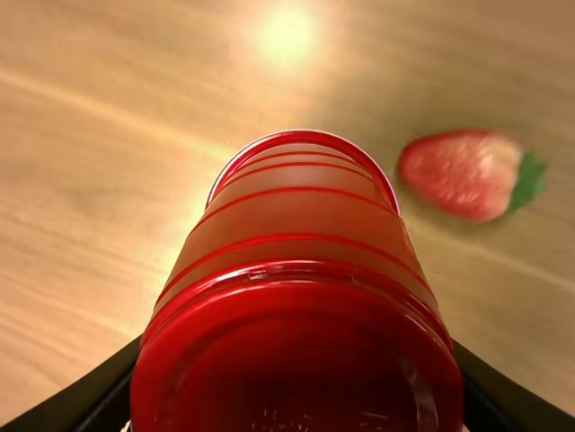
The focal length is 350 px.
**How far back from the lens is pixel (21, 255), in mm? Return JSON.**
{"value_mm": 281}

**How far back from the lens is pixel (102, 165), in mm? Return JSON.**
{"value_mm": 270}

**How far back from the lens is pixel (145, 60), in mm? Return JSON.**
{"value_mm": 259}

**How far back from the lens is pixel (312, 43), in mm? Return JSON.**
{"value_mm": 252}

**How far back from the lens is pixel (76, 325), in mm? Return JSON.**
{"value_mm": 285}

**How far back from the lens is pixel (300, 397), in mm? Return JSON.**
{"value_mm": 63}

